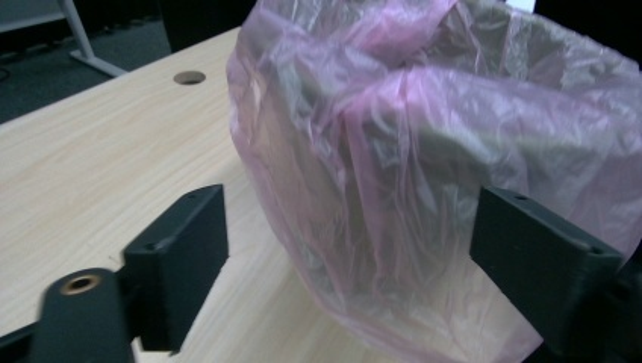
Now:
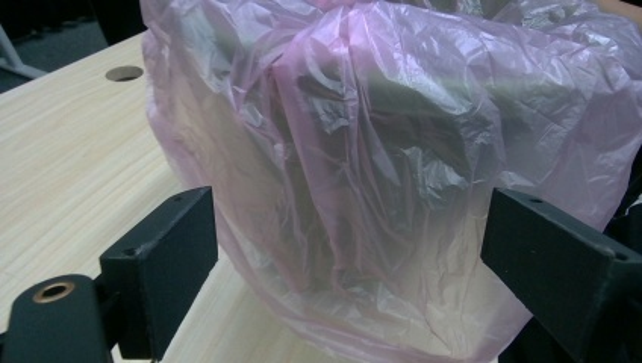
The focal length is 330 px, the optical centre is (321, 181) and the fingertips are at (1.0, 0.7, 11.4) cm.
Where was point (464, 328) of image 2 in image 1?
[482, 341]
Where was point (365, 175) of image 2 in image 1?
[409, 203]
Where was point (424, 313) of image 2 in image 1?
[449, 324]
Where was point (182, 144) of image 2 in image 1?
[259, 158]
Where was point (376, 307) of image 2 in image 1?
[407, 313]
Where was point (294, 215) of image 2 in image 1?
[347, 228]
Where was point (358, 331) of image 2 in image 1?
[390, 331]
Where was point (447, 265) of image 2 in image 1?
[472, 286]
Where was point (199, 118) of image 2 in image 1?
[278, 142]
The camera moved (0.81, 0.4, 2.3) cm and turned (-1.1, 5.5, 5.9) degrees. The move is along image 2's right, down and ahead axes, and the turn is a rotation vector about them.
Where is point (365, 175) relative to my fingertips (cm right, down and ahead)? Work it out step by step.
In image 1: (409, 203)
Lens distortion: small
Without the rotation = (409, 203) rotated by (1.1, -5.5, -5.9) degrees = (377, 189)
Disparity in y = 189 − 175 = 14 px
Pixels from centre = 189 − 181 = 8 px
Depth = (focal length × move down − pixels from centre × move ahead) ÷ disparity = (330 × 0.4 − 8 × 2.3) ÷ 14 = (132 − 18.4) ÷ 14 = 113.6 ÷ 14 = 8.1 cm
Right of the camera = (x − centre x) × depth ÷ focal length = (365 − 321) × 8.1 ÷ 330 = 1.1 cm
Down from the camera = (y − centre y) × depth ÷ focal length = (175 − 181) × 8.1 ÷ 330 = -0.1 cm
Offset = (right, down, depth) − fingertips = (1.1, -0.1, 8.1) − (1.0, 0.7, 11.4) = (0.1, -0.8, -3.3) cm
Is that point where the fingertips would close? no
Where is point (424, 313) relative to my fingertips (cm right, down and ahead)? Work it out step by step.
In image 1: (449, 324)
Lens distortion: small
Without the rotation = (449, 324) rotated by (1.1, -5.5, -5.9) degrees = (426, 300)
Disparity in y = 300 − 313 = -13 px
Pixels from centre = 300 − 181 = 119 px
Depth = (focal length × move down − pixels from centre × move ahead) ÷ disparity = (330 × 0.4 − 119 × 2.3) ÷ (-13) = (132 − 273.7) ÷ (-13) = -141.7 ÷ (-13) = 10.9 cm
Right of the camera = (x − centre x) × depth ÷ focal length = (424 − 321) × 10.9 ÷ 330 = 3.4 cm
Down from the camera = (y − centre y) × depth ÷ focal length = (313 − 181) × 10.9 ÷ 330 = 4.4 cm
Offset = (right, down, depth) − fingertips = (3.4, 4.4, 10.9) − (1.0, 0.7, 11.4) = (2.4, 3.7, -0.5) cm
Is that point where the fingertips would close? no
